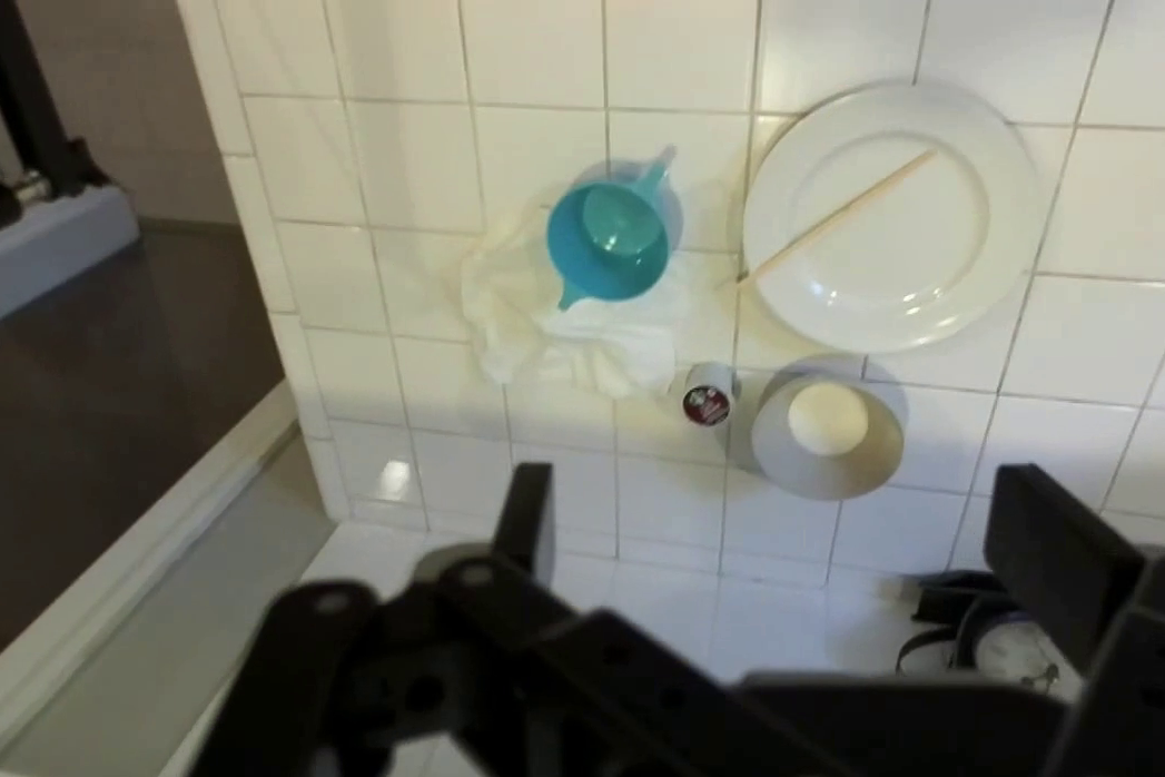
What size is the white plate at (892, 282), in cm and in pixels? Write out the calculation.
Actual size ~ 20.4 cm
Edge pixels: (850, 94), (932, 341)
Size in pixels = sqrt((932 - 850)**2 + (341 - 94)**2) = 260 px
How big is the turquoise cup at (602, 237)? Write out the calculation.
Actual size ~ 9.9 cm
Edge pixels: (547, 248), (669, 225)
Size in pixels = sqrt((669 - 547)**2 + (248 - 225)**2) = 124 px
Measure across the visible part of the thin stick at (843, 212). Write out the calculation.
Actual size ~ 17.5 cm
Edge pixels: (738, 285), (936, 150)
Size in pixels = sqrt((936 - 738)**2 + (285 - 150)**2) = 240 px
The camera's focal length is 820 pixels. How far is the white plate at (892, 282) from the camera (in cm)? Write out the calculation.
Depth = focal length * actual size / size in pixels = 820 * 20.4 / 260 = 64.3 cm
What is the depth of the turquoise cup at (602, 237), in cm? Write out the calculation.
Depth = focal length * actual size / size in pixels = 820 * 9.9 / 124 = 65.5 cm
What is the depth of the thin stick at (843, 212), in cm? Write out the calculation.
Depth = focal length * actual size / size in pixels = 820 * 17.5 / 240 = 59.8 cm
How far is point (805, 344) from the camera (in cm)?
70.5
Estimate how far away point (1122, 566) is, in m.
0.124
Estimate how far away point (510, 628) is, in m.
0.102
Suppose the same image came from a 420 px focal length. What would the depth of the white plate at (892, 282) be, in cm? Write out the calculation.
Depth = focal length * actual size / size in pixels = 420 * 20.4 / 260 = 33.0 cm
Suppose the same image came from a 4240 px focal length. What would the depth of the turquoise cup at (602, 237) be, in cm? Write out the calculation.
Depth = focal length * actual size / size in pixels = 4240 * 9.9 / 124 = 338.5 cm
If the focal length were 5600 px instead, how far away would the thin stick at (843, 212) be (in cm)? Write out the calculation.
Depth = focal length * actual size / size in pixels = 5600 * 17.5 / 240 = 408.3 cm
